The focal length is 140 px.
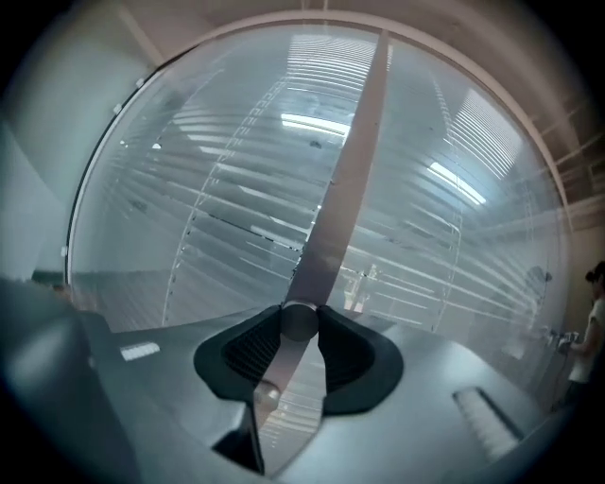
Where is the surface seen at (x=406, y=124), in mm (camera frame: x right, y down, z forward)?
(180, -199, 172)

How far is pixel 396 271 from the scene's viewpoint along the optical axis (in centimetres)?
15.1

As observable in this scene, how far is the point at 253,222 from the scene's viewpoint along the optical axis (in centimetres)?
16.9

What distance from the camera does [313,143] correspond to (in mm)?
180

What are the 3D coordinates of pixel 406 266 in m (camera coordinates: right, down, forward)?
(0.128, 0.033, 0.151)

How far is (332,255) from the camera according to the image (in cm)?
12.5

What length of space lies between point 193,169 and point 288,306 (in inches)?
9.57

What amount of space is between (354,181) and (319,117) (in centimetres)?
14.7

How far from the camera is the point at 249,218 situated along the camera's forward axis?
169 mm

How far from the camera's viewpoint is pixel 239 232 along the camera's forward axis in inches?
6.66

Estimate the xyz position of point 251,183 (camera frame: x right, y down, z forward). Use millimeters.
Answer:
(-65, -73, 174)

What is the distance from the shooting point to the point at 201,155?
183mm

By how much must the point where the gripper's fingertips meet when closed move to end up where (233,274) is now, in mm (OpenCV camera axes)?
(-77, -9, 57)

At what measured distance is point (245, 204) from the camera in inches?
6.74

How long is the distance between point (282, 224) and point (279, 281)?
0.067 m

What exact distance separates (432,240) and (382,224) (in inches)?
3.19

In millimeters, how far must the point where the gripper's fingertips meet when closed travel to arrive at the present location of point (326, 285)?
31

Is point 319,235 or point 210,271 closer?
point 319,235

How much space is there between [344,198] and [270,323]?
120 millimetres

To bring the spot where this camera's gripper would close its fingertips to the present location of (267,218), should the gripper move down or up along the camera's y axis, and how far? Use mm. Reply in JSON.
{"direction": "up", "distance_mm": 78}

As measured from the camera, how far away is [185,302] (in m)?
0.158

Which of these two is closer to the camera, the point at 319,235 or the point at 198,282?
the point at 319,235

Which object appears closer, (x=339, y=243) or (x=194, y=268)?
(x=339, y=243)

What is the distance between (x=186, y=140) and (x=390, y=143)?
1.153ft

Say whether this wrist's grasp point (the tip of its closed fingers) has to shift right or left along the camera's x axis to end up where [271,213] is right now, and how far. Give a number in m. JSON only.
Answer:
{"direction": "left", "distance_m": 0.030}
